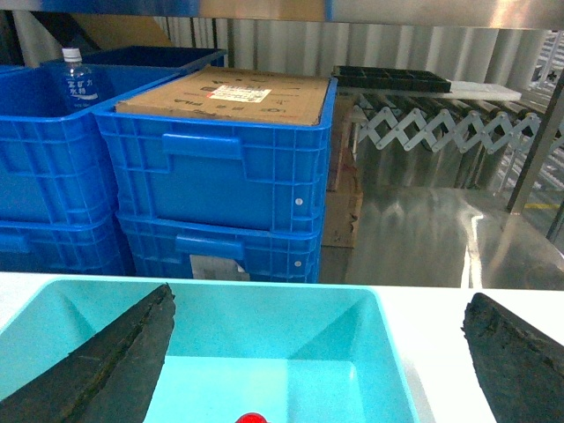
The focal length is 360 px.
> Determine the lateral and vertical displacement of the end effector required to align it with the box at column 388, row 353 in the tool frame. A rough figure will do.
71 millimetres to the right, 167 millimetres down
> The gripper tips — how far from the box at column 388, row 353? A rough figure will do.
217 millimetres
